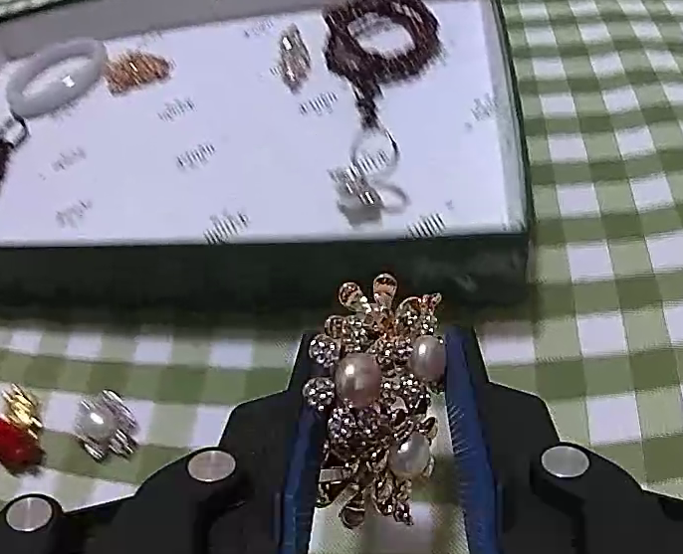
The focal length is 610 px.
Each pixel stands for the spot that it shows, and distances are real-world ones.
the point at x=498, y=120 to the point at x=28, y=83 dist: 0.29 m
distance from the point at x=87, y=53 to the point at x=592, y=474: 0.36 m
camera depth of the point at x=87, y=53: 0.34 m
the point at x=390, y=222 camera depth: 0.21 m
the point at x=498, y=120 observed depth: 0.23 m
